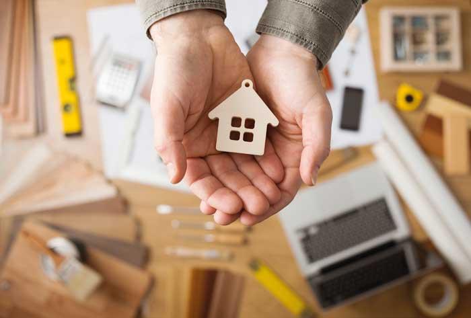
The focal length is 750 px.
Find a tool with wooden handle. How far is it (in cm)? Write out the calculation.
Location: (69, 270)
Opposite edges: (22, 230), (93, 291)
Size in the image = sqrt((93 - 22)^2 + (291 - 230)^2) = 94 px
Physical size: about 22.0 cm
Distance = focal length * physical size / size in the image = 750 * 22.0 / 94 = 175.5 cm
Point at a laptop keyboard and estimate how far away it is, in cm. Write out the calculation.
Location: (346, 230)
Opposite edges: (303, 247), (390, 213)
Size in the image = sqrt((390 - 303)^2 + (247 - 213)^2) = 93 px
Physical size: about 22.6 cm
Distance = focal length * physical size / size in the image = 750 * 22.6 / 93 = 182.3 cm
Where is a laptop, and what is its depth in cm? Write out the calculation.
Location: (350, 236)
Opposite edges: (322, 183), (377, 289)
Size in the image = sqrt((377 - 322)^2 + (289 - 183)^2) = 119 px
Physical size: about 28.8 cm
Distance = focal length * physical size / size in the image = 750 * 28.8 / 119 = 181.5 cm
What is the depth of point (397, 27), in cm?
181.1
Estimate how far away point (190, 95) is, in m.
1.369
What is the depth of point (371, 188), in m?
1.807
